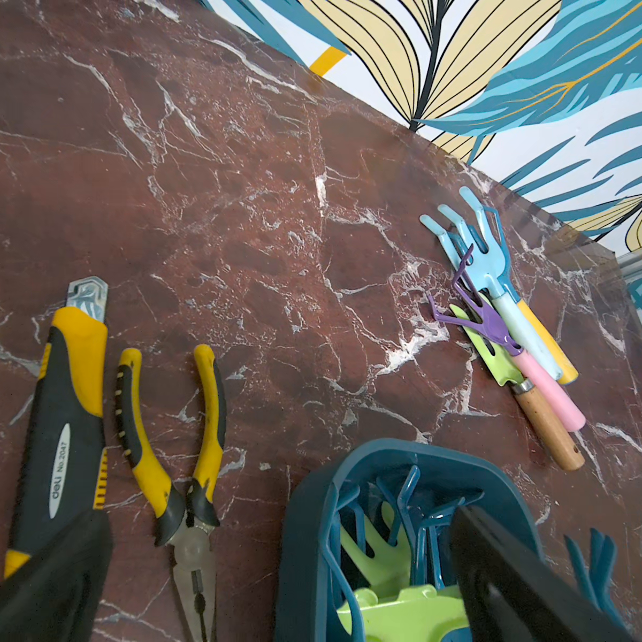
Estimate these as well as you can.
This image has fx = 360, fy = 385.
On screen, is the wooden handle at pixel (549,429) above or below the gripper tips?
Above
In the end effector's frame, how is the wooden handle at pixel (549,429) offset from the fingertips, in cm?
27 cm right, then 16 cm down, then 21 cm forward
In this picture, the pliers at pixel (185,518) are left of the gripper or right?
Left
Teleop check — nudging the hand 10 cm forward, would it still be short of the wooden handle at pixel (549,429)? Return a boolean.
True
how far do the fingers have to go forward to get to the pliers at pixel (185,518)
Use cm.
Roughly 6 cm
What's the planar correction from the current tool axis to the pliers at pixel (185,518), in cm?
5 cm left, then 9 cm down
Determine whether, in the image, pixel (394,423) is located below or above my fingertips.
Above
